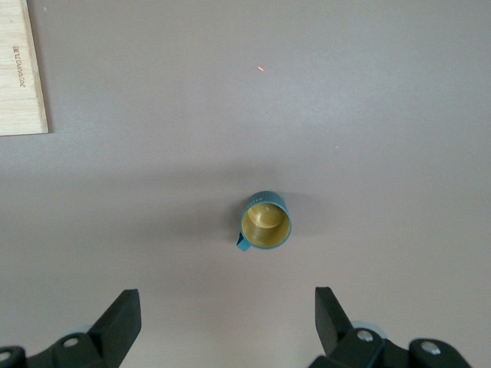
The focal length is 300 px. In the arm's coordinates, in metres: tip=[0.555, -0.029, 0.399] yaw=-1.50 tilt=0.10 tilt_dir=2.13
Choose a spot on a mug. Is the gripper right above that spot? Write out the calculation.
Mug: at (265, 225)
Spot straight below the gripper: (258, 182)
Error right in the image: about 0.014 m
Error up in the image: about -0.081 m
Image right, in the arm's axes = (cos(yaw), sin(yaw)) = (cos(-1.50), sin(-1.50)) = (0.071, -0.997)
Image up, in the arm's axes = (-sin(yaw), cos(yaw)) = (0.997, 0.071)
Move = error right * image right + error up * image up = 0.014 * (0.071, -0.997) + (-0.081) * (0.997, 0.071) = (-0.080, -0.020) m
Target = tip + move = (0.555, -0.029) + (-0.080, -0.020) = (0.475, -0.049) m
Length of the move = sqrt((-0.080)^2 + (-0.020)^2) = 0.082 m
Lined up (within 0.02 m)? 0.082 >= 0.02, so no
